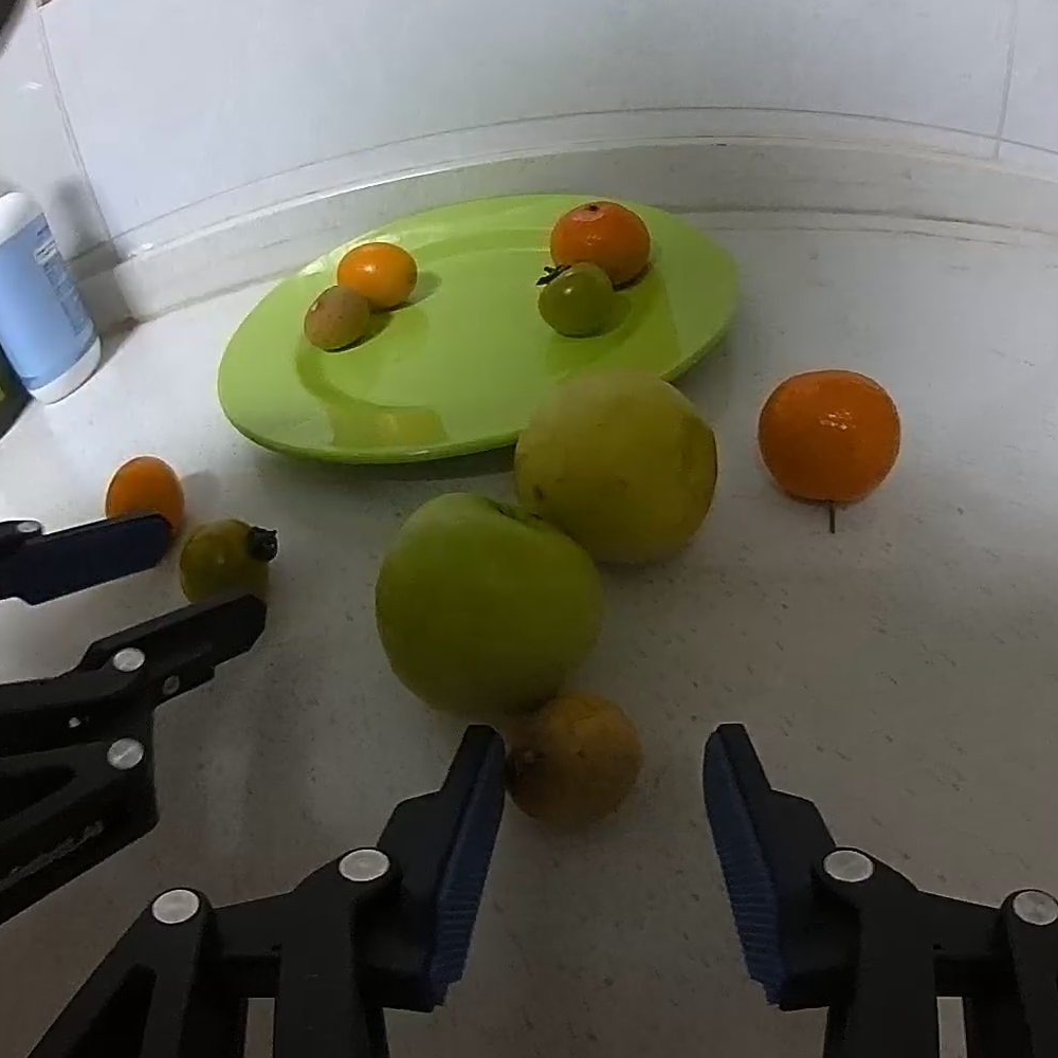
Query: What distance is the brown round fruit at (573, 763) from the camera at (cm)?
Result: 11.8
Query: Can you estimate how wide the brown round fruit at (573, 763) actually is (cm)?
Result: 2.4
